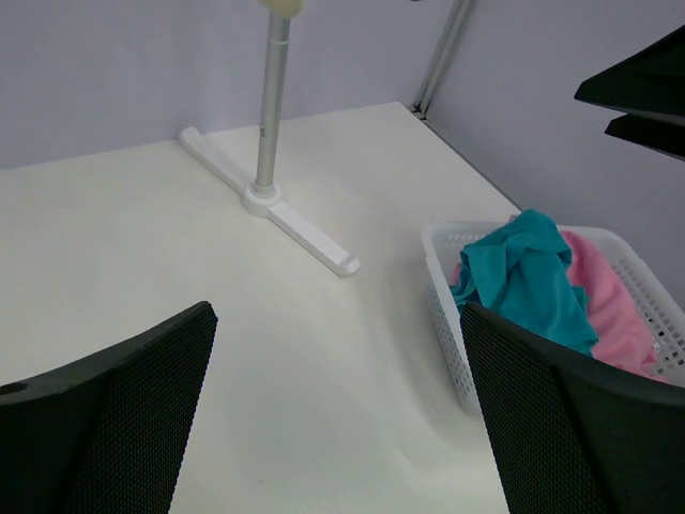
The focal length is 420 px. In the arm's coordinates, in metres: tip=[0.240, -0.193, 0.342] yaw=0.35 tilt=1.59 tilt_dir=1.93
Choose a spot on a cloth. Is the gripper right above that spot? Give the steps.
Cloth: at (512, 273)
Going straight down, the gripper lands at: (259, 508)
Gap right in the picture ≈ 0.253 m
Gap up in the picture ≈ 0.232 m
Picture right, in the arm's axes = (cos(yaw), sin(yaw)) = (cos(0.35), sin(0.35)) = (0.939, 0.343)
Picture up, in the arm's axes = (-sin(yaw), cos(yaw)) = (-0.343, 0.939)
Move = gap right · picture right + gap up · picture up = 0.253 · (0.939, 0.343) + 0.232 · (-0.343, 0.939) = (0.158, 0.305) m
Goal = tip + move = (0.240, -0.193) + (0.158, 0.305) = (0.398, 0.112) m
Length of the move = √(0.158² + 0.305²) = 0.343 m
Lined up (within 0.02 m)? 0.343 ≥ 0.02, so no
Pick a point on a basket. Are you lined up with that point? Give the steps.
Basket: at (445, 240)
Going straight down, the gripper lands at: (259, 508)
Gap right in the picture ≈ 0.198 m
Gap up in the picture ≈ 0.312 m
Picture right, in the arm's axes = (cos(yaw), sin(yaw)) = (cos(0.35), sin(0.35)) = (0.939, 0.343)
Picture up, in the arm's axes = (-sin(yaw), cos(yaw)) = (-0.343, 0.939)
Move = gap right · picture right + gap up · picture up = 0.198 · (0.939, 0.343) + 0.312 · (-0.343, 0.939) = (0.079, 0.361) m
Goal = tip + move = (0.240, -0.193) + (0.079, 0.361) = (0.319, 0.168) m
Length of the move = √(0.079² + 0.361²) = 0.370 m
Lined up (within 0.02 m)? 0.370 ≥ 0.02, so no
